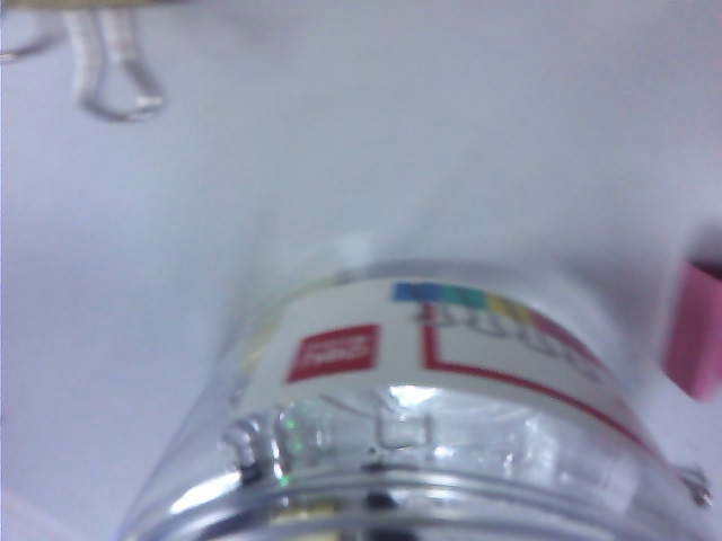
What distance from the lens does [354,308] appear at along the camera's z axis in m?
0.098

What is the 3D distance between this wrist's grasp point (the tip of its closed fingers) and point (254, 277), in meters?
0.041

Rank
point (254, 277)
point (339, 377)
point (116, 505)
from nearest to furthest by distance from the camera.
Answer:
point (339, 377)
point (254, 277)
point (116, 505)

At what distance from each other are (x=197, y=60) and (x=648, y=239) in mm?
92

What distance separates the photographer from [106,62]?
9.6 cm

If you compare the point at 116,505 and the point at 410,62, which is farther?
the point at 116,505

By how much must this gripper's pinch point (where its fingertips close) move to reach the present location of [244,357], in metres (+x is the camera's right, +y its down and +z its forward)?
(-0.017, -0.018, 0.012)

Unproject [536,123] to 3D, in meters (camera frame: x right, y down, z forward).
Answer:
(0.031, -0.027, 0.094)

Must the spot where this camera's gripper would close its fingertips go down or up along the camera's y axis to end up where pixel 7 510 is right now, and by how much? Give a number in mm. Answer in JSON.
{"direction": "down", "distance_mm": 32}

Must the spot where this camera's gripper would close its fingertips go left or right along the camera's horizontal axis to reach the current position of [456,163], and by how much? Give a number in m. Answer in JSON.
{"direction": "right", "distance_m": 0.026}

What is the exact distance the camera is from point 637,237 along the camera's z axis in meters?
0.101

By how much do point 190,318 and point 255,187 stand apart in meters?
0.035

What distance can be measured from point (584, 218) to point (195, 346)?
8.9 centimetres

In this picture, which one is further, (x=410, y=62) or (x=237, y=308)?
(x=237, y=308)

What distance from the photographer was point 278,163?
3.98 inches

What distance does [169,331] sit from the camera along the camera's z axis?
0.388ft

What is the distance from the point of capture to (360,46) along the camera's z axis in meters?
0.092

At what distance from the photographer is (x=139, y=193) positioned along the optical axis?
106 millimetres

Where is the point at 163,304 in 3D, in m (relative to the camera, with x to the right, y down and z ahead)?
(-0.046, 0.008, 0.116)

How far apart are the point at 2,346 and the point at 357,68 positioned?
0.107 metres

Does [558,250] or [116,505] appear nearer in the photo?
[558,250]

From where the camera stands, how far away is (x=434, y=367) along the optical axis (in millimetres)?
83

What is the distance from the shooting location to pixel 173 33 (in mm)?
93

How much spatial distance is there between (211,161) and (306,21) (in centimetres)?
3.2

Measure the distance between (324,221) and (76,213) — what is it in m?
0.053

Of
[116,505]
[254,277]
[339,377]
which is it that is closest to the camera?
[339,377]

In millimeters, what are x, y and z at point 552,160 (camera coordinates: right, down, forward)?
(35, -20, 97)
